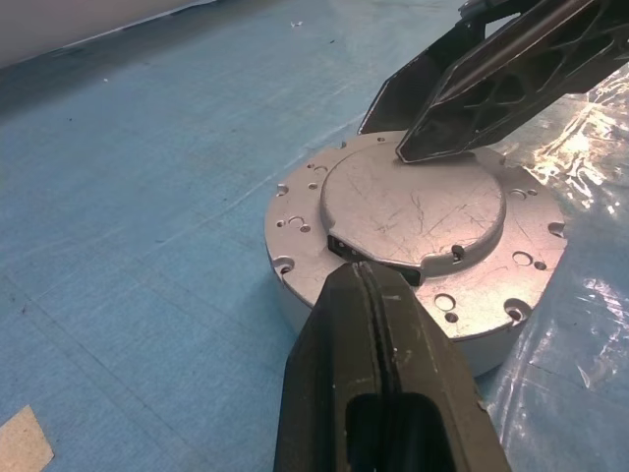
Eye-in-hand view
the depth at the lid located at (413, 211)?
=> ~11.4 cm
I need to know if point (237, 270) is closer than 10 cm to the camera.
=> no
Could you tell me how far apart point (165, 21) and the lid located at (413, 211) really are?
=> ~49.3 cm
